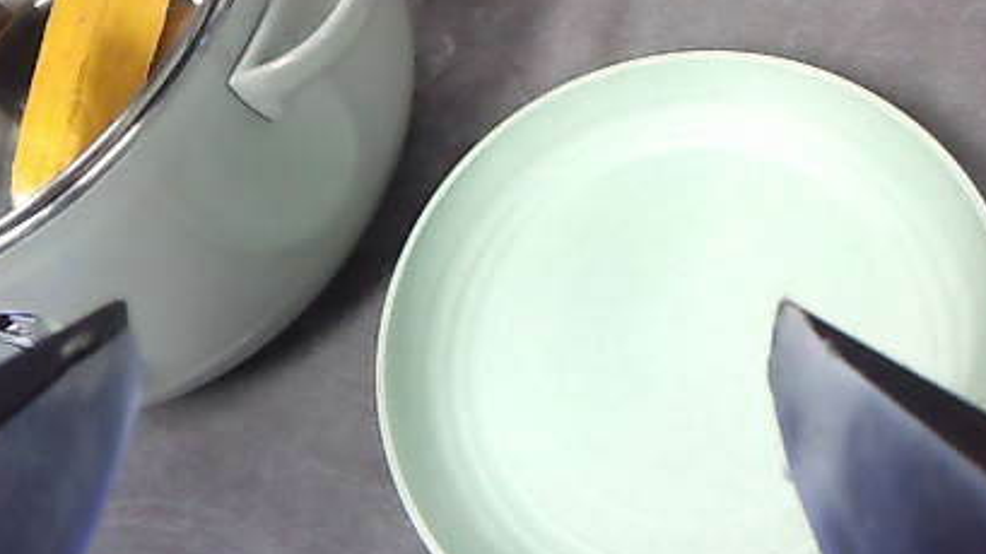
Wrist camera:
Operator: The corn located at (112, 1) doesn't move. Which way, right or left, does the plate located at (594, 278) need to travel in the image to reach it?
Robot: left
Operator: In the image, is the corn up or down from the plate located at (594, 278)?
Robot: up
